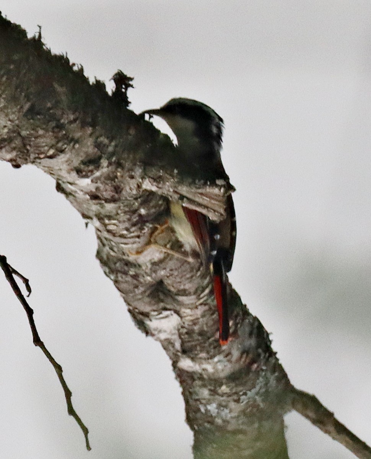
* **the bird at (x=191, y=220) depth from viewpoint:** 0.405 m.
